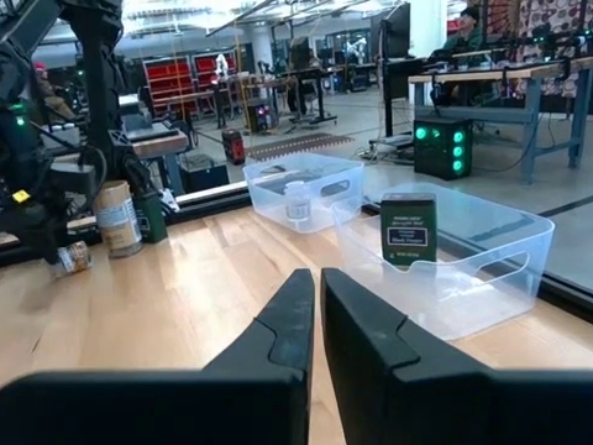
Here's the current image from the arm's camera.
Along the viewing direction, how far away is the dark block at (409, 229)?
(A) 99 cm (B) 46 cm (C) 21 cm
B
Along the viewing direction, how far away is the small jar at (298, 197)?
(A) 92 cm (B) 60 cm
B
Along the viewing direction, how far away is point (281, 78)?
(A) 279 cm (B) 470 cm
B
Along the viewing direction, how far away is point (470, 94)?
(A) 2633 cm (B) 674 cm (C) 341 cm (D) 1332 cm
C
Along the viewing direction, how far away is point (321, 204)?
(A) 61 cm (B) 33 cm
A
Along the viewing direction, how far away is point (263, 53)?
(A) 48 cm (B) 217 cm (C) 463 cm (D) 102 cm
C
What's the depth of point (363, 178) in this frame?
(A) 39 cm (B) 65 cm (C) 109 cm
B
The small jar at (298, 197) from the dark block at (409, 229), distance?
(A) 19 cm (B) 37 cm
A
